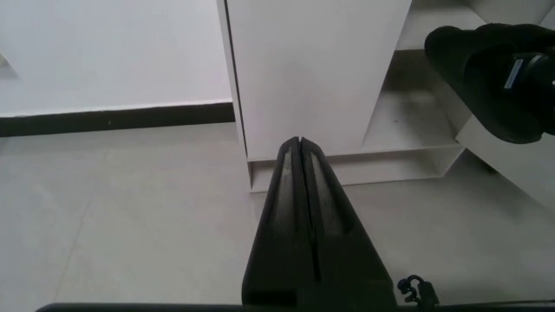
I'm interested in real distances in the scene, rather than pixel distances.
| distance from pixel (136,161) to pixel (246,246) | 0.318m |
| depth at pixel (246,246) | 0.527m |
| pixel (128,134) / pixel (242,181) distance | 0.303m |
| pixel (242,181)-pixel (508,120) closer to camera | pixel (508,120) |
